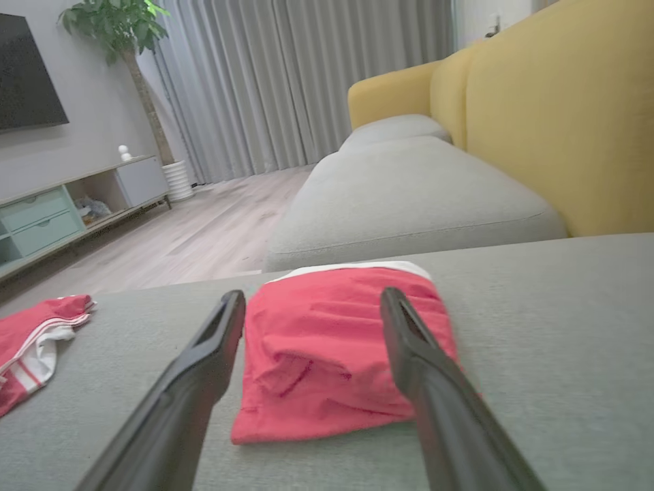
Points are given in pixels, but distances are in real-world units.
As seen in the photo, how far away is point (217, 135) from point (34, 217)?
90.43 inches

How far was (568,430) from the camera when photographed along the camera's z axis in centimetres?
18.2

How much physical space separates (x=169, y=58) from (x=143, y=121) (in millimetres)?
819

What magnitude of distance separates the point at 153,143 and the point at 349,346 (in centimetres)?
383.8

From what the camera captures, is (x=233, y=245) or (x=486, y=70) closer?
(x=486, y=70)

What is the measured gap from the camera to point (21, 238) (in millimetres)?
1762

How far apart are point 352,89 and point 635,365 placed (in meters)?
2.924

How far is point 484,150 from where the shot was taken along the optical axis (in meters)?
1.187

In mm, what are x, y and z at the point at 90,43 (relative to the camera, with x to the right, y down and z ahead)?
(-2006, -1717, 2811)

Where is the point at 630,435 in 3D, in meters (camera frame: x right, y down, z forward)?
(0.163, 0.101, 0.173)

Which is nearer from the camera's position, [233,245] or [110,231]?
[233,245]

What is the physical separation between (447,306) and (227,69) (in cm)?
392.9

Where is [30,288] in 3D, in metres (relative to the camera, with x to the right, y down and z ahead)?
(-1.720, 0.245, 1.804)

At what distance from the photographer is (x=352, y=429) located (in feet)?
0.626

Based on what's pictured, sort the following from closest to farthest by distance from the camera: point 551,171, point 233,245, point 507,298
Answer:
point 507,298 < point 551,171 < point 233,245

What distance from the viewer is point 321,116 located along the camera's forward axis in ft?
11.781

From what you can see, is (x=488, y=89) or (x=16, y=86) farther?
(x=16, y=86)

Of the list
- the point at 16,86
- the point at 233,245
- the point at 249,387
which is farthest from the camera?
the point at 16,86

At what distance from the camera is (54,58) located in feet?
8.087

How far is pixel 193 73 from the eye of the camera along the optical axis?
3616 millimetres

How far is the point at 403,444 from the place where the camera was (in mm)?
189

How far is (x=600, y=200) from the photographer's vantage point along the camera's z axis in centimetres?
53.2

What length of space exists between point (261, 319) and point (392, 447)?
129 millimetres
